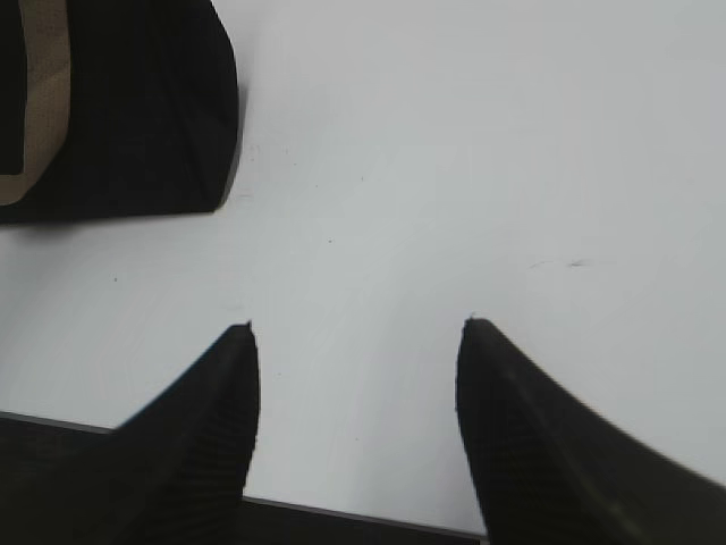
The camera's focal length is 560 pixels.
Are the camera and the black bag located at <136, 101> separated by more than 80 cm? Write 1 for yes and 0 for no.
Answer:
0
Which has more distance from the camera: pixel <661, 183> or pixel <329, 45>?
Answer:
Pixel <329, 45>
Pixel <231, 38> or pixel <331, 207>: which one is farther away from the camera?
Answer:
Pixel <231, 38>
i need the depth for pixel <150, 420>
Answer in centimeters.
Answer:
8.1 cm
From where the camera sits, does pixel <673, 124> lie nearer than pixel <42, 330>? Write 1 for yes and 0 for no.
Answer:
0
